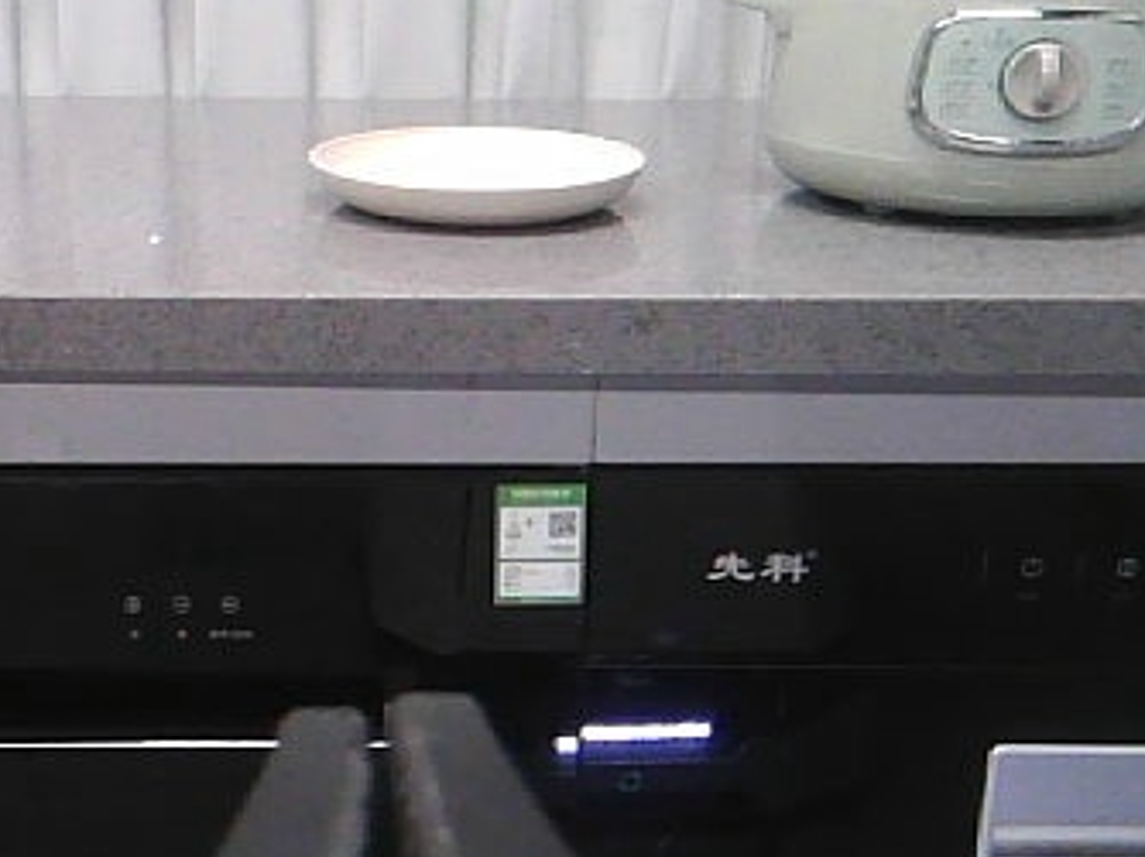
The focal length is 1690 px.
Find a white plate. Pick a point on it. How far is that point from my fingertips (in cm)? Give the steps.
Where the fingertips would meet: at (373, 818), depth ≈ 12.0 cm
White plate: at (385, 186), depth ≈ 91.8 cm
Forward = object depth - fingertip depth = 91.8 - 12.0 = 79.8 cm
Right of the fingertips ≈ 0.8 cm
Down from the fingertips ≈ -14.3 cm
Distance = √(forward² + right² + down²) = √(79.8² + 0.8² + (-14.3)²) = 81.1 cm
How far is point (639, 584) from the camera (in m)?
0.854
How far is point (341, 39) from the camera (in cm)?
139.6
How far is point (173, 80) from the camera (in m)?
1.406
